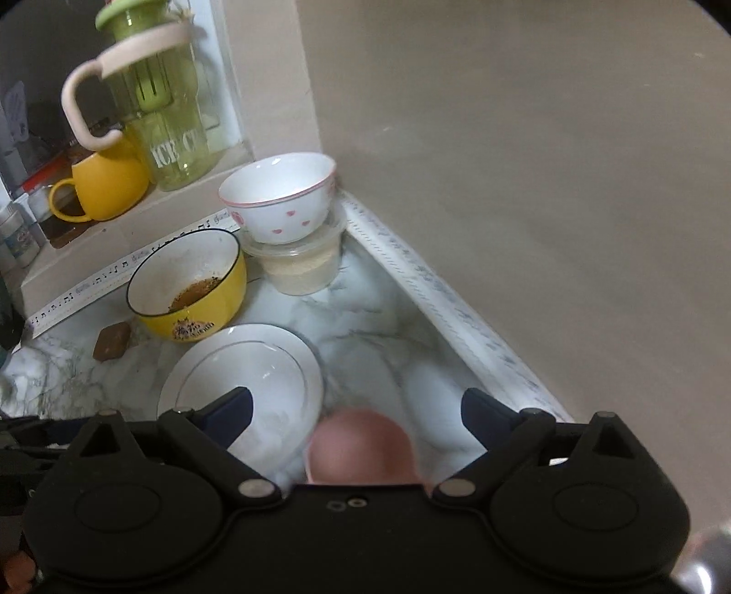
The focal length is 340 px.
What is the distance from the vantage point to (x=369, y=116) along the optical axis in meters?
0.237

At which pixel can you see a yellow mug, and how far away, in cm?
[104,188], 27.8 cm

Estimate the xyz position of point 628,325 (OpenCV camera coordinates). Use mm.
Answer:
(112, 6, 109)

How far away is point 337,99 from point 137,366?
0.345 metres

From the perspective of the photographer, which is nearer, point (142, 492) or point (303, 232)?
point (142, 492)

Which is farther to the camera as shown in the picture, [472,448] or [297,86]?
[297,86]

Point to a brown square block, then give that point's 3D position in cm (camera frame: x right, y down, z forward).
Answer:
(111,340), at (-29.9, 3.5, 33.1)

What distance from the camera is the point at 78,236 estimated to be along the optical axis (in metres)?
0.305

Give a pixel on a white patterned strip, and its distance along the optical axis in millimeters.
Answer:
(434,283), 262 millimeters

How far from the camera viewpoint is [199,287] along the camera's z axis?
36.2cm

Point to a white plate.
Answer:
(246, 379)

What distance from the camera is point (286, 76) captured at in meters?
0.294

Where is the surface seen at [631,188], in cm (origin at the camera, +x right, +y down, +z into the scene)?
(9.5, -4.3, 8.5)

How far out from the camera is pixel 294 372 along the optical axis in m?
0.296

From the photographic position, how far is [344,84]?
246 millimetres

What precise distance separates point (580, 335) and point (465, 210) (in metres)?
0.097

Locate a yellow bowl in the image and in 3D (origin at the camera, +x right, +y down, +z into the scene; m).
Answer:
(191, 283), at (-0.197, -0.033, 0.365)

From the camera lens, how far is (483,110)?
135mm

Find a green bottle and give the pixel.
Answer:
(160, 114)

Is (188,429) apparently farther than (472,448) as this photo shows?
No

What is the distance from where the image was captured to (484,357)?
0.715 ft

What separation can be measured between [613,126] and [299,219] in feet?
0.809

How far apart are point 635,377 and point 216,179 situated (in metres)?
0.404
